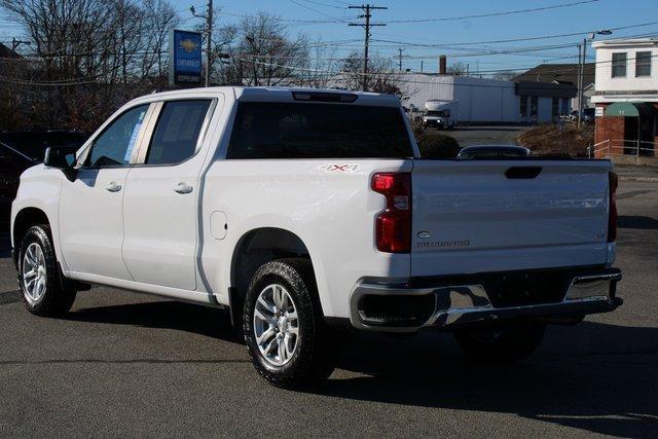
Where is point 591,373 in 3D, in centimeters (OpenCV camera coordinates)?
(193, 113, 694)

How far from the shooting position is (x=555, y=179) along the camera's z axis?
20.0 feet

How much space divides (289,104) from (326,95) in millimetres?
338

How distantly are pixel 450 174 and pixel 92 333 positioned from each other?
3908 millimetres

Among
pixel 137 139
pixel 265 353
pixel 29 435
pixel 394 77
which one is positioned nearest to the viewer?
pixel 29 435

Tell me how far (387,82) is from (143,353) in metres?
56.9

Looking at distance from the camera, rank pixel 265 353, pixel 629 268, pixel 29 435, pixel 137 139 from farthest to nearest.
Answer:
pixel 629 268 → pixel 137 139 → pixel 265 353 → pixel 29 435

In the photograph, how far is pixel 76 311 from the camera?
9.23 metres

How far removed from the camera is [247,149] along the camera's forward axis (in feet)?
23.3

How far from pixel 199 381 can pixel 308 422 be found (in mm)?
1195

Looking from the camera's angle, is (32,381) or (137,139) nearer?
(32,381)

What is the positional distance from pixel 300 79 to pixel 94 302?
60.0m

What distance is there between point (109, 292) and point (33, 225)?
1525mm

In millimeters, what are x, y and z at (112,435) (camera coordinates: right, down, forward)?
(-1232, 1229, 5375)

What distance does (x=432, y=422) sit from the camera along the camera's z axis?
5.70 m

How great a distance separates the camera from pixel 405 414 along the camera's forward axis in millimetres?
5840

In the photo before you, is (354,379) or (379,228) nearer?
(379,228)

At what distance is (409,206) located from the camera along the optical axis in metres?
5.51

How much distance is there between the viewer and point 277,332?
20.9ft

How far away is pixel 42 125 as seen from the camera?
42344mm

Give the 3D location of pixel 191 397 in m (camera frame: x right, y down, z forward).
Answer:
(-0.89, 1.16, 6.15)

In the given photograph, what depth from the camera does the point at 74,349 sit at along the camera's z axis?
7496 millimetres
